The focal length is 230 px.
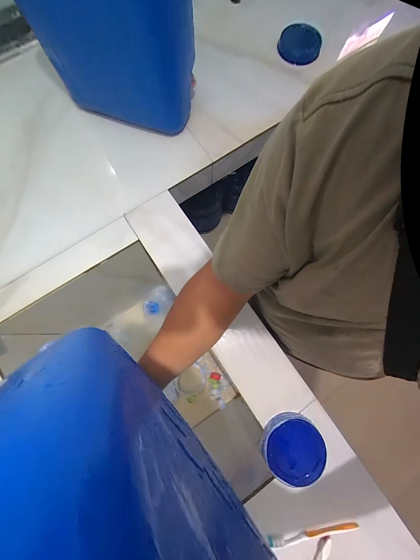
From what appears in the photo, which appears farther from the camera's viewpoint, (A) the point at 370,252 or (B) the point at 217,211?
(B) the point at 217,211

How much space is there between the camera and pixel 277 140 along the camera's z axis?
21.9cm

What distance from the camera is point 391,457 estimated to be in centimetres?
121.1

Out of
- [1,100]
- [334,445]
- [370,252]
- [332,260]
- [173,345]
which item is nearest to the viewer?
[370,252]

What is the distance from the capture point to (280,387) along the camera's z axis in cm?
49.4

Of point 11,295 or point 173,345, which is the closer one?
point 173,345

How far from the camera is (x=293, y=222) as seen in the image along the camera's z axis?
212 mm

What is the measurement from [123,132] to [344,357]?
2.426 feet

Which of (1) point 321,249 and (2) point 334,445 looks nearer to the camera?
(1) point 321,249

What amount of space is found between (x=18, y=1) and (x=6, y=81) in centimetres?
39.8

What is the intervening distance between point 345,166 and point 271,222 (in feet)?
0.26

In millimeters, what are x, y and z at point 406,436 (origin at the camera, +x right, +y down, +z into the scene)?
(1073, 852, 1240)

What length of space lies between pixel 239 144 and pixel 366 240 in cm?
52.8

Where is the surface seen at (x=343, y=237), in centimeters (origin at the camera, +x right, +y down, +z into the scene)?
(11.9, -3.8, 20.3)

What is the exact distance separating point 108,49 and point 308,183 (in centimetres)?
46.6

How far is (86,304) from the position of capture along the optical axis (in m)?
0.82

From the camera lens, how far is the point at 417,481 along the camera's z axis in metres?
1.17

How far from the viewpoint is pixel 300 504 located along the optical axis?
0.45 metres

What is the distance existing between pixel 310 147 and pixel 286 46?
75.3cm

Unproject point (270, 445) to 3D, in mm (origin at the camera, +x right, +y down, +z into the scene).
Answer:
(118, 323, 443)

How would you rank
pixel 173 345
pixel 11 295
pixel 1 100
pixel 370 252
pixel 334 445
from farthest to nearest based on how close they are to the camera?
pixel 1 100, pixel 11 295, pixel 334 445, pixel 173 345, pixel 370 252

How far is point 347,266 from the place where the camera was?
213 mm

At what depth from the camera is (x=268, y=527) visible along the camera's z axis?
1.432 feet
